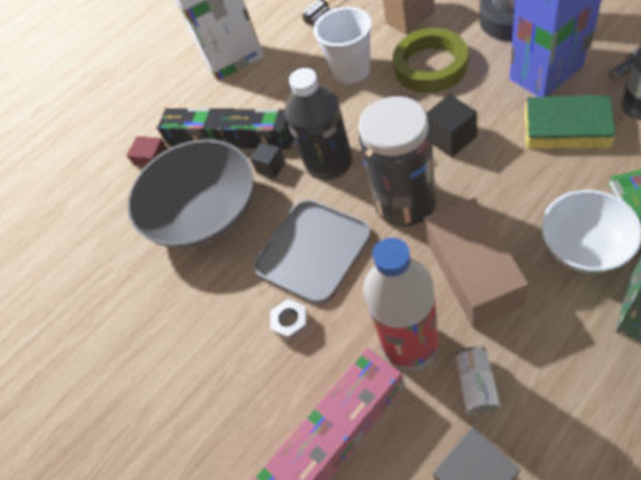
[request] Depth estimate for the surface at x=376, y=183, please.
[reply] Approximately 647 mm.
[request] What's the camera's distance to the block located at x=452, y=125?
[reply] 710 mm.
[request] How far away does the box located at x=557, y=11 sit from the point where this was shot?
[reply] Its depth is about 653 mm.
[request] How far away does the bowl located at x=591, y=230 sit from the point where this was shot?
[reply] 640 mm from the camera.
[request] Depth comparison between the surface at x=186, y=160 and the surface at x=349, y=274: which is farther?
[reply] My answer is the surface at x=186, y=160.
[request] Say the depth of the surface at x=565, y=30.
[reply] Its depth is about 690 mm.
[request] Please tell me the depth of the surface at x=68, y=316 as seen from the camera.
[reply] Roughly 740 mm from the viewpoint.
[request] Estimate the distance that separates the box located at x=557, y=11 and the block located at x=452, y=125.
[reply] It's about 173 mm.
